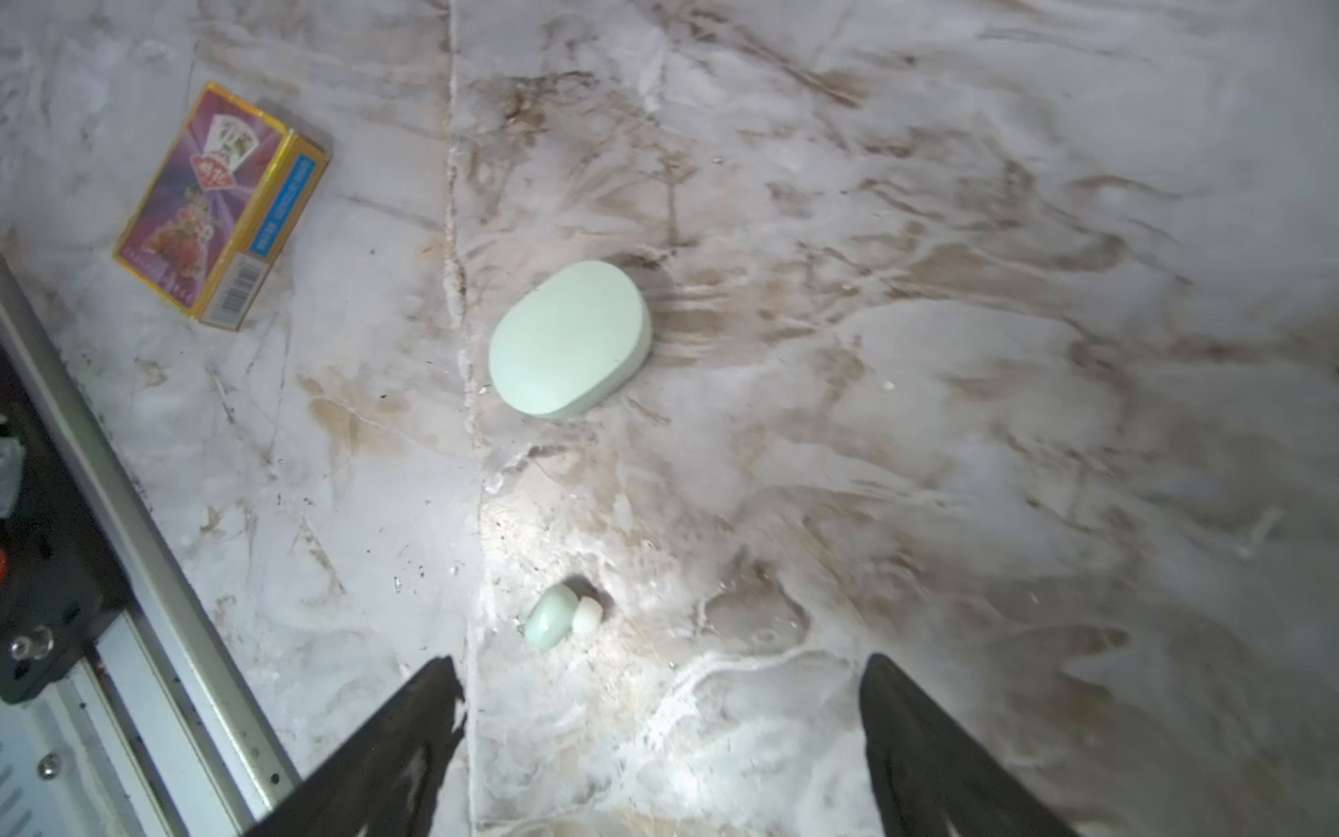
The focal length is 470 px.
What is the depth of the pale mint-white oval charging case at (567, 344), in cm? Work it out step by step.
Physical size ≈ 5.9 cm
Edge pixels: (498, 395), (639, 291)
Size in the image = sqrt((639 - 498)^2 + (395 - 291)^2) = 175 px
Depth = focal length * physical size / size in the image = 470 * 5.9 / 175 = 15.8 cm
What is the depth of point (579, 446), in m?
0.18
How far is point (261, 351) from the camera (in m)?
0.22
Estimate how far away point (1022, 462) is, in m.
0.15
